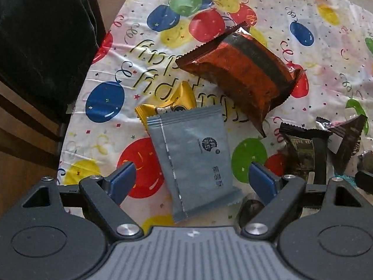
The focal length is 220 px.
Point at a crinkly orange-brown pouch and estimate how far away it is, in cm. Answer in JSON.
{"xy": [238, 73], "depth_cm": 17.9}
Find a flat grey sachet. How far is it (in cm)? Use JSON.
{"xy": [195, 160], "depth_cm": 16.6}
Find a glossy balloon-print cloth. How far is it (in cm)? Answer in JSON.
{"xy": [326, 34], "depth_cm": 28.0}
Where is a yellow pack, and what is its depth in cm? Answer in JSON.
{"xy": [172, 101], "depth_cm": 19.8}
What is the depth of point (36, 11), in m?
0.310
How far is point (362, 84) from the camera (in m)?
0.249
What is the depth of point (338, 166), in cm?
18.4
